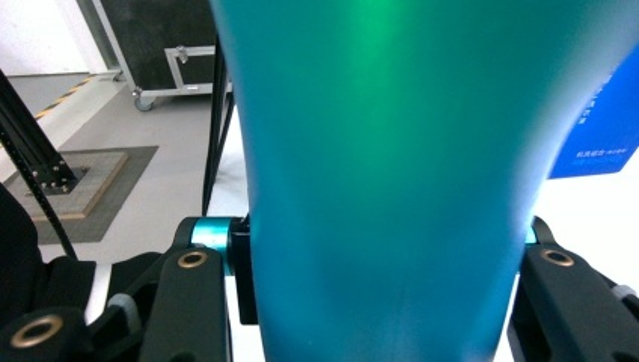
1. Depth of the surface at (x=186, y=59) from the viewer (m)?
2.13 metres
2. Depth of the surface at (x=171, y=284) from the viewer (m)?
0.06 metres
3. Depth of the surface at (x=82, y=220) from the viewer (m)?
1.46 metres
